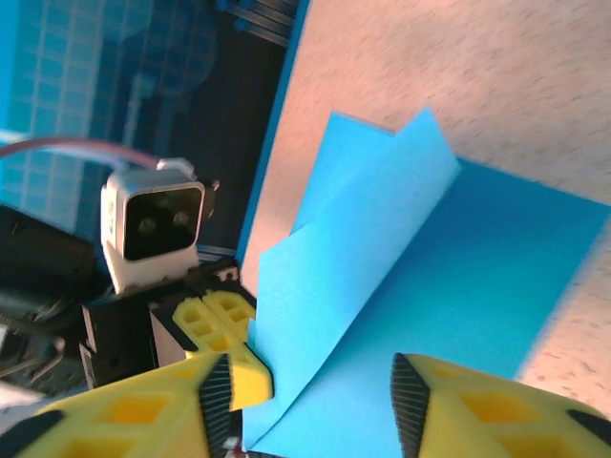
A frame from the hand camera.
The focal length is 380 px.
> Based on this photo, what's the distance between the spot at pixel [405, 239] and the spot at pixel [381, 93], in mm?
Roughly 338 mm.
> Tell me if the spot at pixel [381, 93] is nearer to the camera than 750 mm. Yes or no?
Yes.
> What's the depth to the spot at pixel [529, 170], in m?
Roughly 0.240 m.
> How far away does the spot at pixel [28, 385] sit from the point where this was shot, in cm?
Roughly 27.1 cm.
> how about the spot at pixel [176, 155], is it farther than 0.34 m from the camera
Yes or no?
Yes.
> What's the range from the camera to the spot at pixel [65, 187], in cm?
Roughly 64.0 cm.
